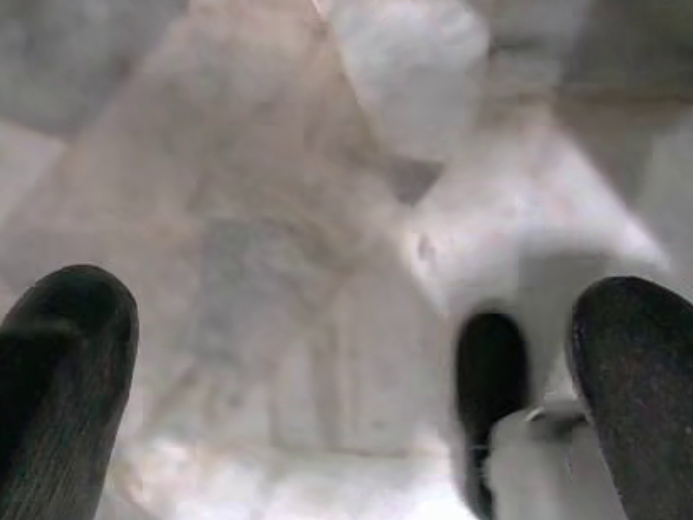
How far away from the viewer does the marbled floor at pixel [270, 192] sit, in cm? Answer in a sentence. Answer: The marbled floor at pixel [270, 192] lies at roughly 69.0cm from the camera.
distance camera the surface at [108, 240]
Report lengths in cm. Answer in a sentence. Answer: The surface at [108, 240] has a depth from the camera of 70.0cm.
camera to the surface at [411, 10] distance pls
Report lengths in cm. Answer in a sentence. Answer: The depth of the surface at [411, 10] is 68.7cm.
In this picture, how far from the camera is the surface at [116, 358], in cm? Answer in a sentence. Answer: From the lens, the surface at [116, 358] is about 9.2cm away.
Depth reading at the surface at [242, 301], in cm? Answer in a sentence. Answer: Seen from the camera, the surface at [242, 301] lies at a depth of 68.7cm.
Guess how far the surface at [457, 116] is from the lens. Report lengths in cm. Answer in a sentence. Answer: The distance from the camera to the surface at [457, 116] is 67.9cm.
i need the depth for the surface at [166, 264]
Report lengths in cm. Answer in a sentence. Answer: The surface at [166, 264] has a depth from the camera of 69.4cm.
